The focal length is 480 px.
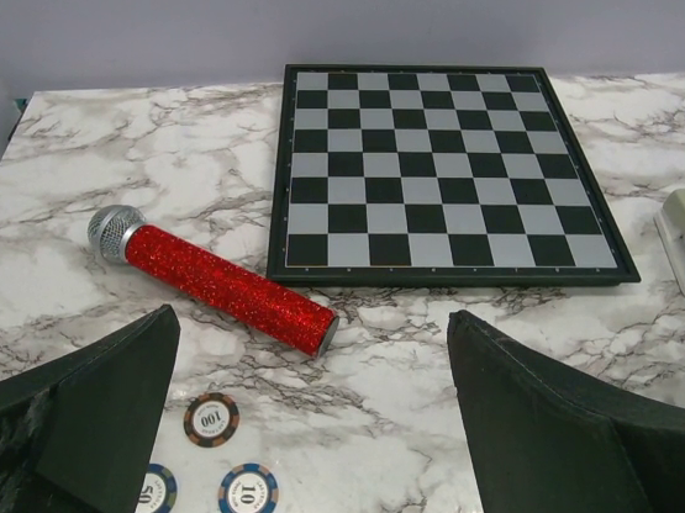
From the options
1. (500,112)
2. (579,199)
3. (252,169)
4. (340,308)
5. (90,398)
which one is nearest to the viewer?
(90,398)

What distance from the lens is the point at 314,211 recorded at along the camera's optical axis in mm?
446

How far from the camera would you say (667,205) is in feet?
1.509

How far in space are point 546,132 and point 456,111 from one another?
0.098m

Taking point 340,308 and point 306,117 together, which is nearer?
point 340,308

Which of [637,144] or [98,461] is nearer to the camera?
[98,461]

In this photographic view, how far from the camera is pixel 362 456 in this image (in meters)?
0.337

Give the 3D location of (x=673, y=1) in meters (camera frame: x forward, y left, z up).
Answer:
(0.567, -0.383, 0.295)

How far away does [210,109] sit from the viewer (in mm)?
566

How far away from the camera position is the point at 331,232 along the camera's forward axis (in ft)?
1.417

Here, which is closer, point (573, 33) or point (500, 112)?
point (500, 112)

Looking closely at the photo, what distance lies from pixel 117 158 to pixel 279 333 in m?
0.292

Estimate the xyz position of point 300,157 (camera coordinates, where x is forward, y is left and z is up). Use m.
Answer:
(0.490, 0.043, 0.100)

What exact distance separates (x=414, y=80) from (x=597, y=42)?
238 mm

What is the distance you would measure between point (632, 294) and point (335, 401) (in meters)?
0.279

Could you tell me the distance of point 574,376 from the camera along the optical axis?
9.3cm

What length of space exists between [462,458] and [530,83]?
0.444 m

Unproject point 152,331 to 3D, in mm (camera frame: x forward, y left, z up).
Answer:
(127, 51, -20)

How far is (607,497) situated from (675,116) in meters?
0.660

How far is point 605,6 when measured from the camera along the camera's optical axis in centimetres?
56.4

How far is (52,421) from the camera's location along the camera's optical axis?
0.267ft

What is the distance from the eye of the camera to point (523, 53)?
0.602 meters

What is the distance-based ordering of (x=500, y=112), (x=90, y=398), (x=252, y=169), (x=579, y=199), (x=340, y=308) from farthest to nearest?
(x=500, y=112)
(x=252, y=169)
(x=579, y=199)
(x=340, y=308)
(x=90, y=398)
